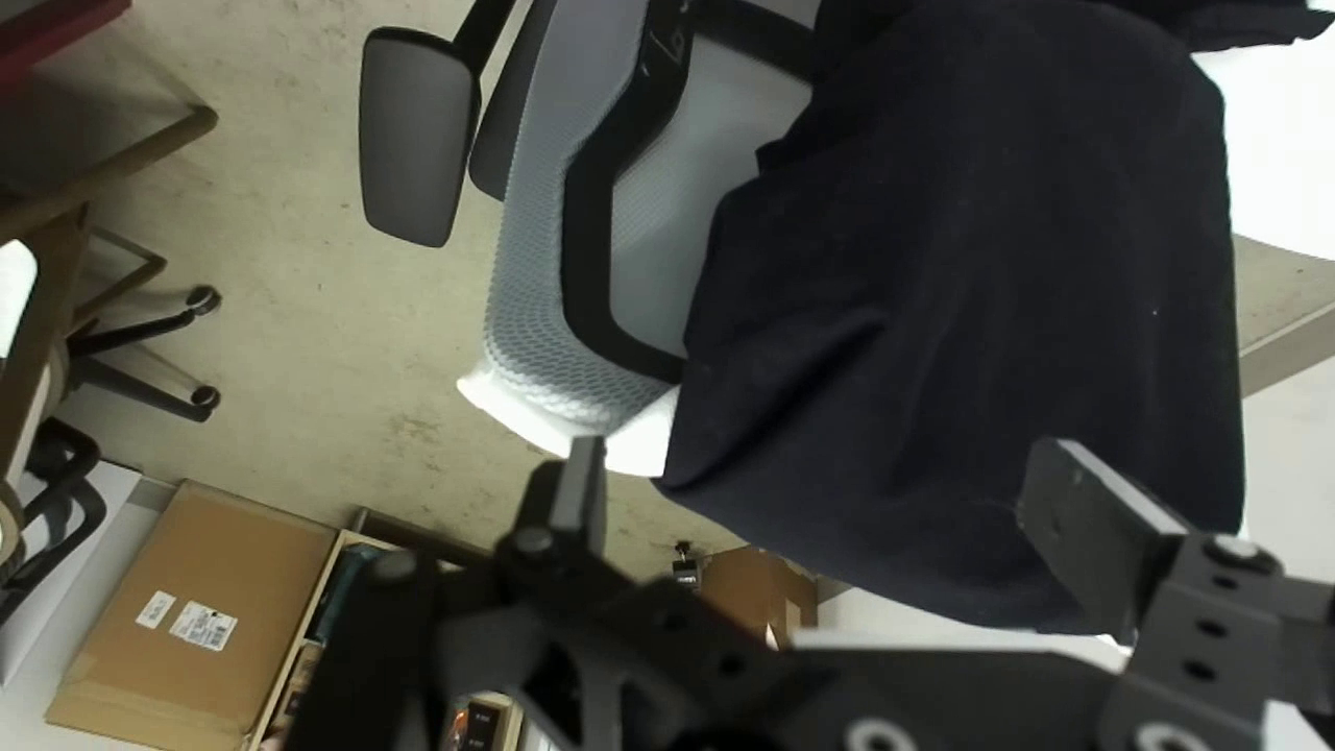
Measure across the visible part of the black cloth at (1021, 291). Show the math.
Actual span ≈ 16.9 cm
Edges: (710, 238), (1236, 329)
Span in the image = √((1236 - 710)² + (329 - 238)²) = 534 px
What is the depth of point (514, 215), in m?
0.37
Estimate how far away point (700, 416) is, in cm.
23.4
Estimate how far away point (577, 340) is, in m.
0.28
